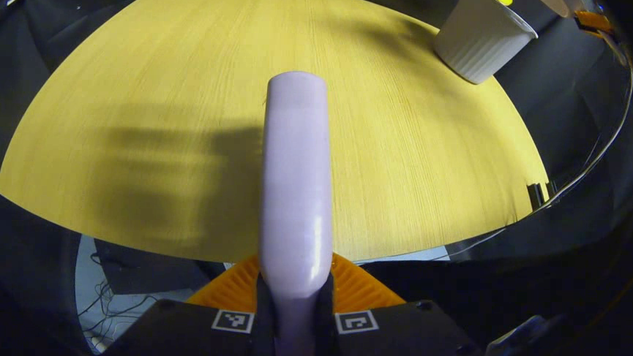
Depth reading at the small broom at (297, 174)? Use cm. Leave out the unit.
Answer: 11.7
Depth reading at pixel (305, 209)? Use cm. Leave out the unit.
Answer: 11.3
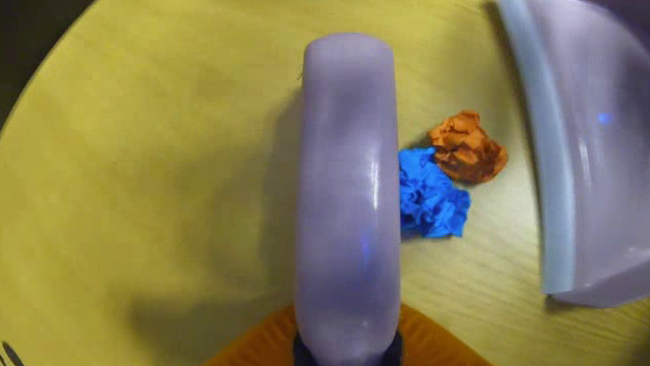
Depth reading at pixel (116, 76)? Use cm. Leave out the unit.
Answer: 18.0
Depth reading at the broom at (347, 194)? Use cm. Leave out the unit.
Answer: 11.3
